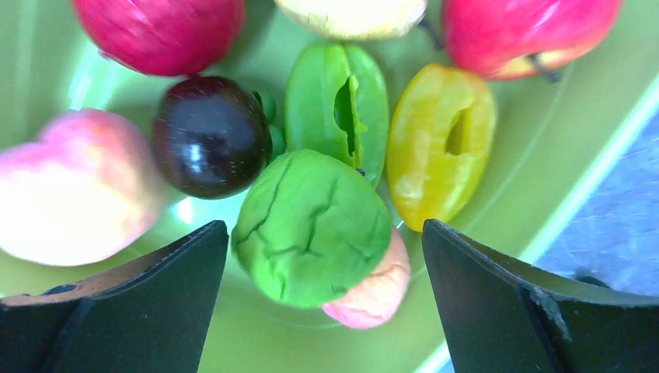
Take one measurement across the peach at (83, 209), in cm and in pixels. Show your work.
True size ≈ 7.3 cm
Endpoints: (83, 110), (83, 264)
Size in pixels = 264 - 110 = 154 px
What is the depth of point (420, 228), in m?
0.199
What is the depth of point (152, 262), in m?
0.095
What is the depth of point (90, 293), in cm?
7.0
